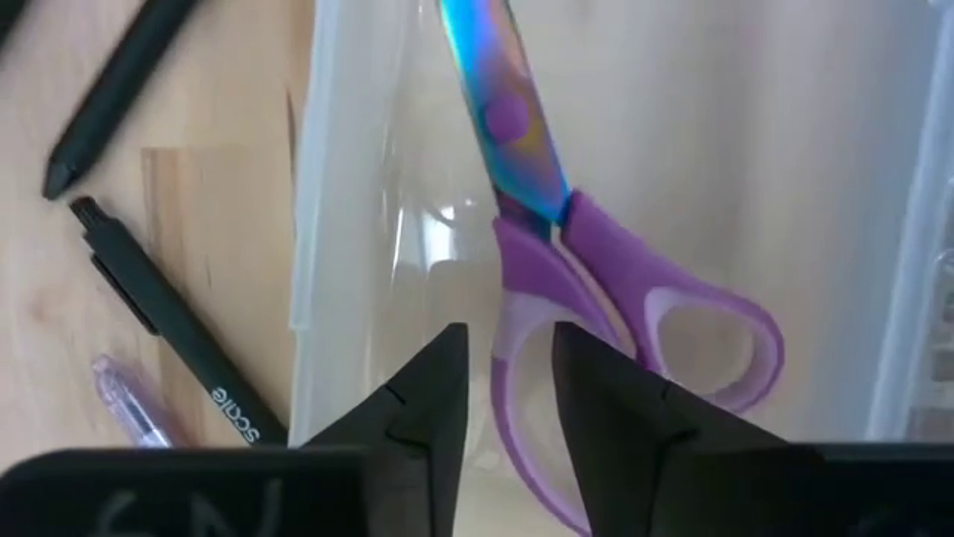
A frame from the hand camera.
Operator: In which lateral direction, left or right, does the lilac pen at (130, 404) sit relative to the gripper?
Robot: My answer: left.
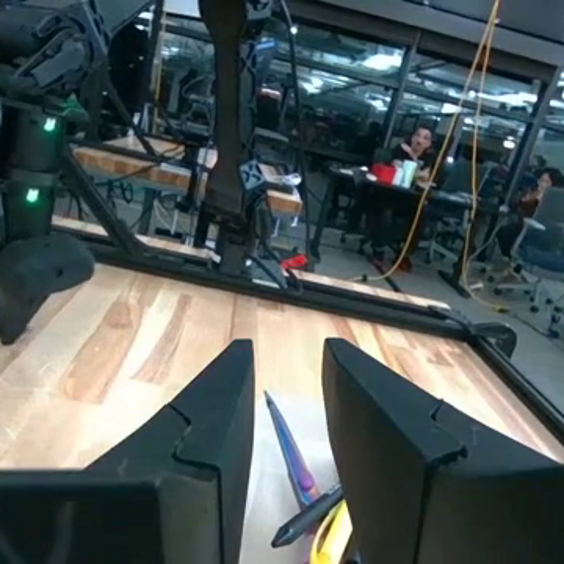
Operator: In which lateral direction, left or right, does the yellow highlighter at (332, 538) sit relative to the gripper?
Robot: My answer: right.
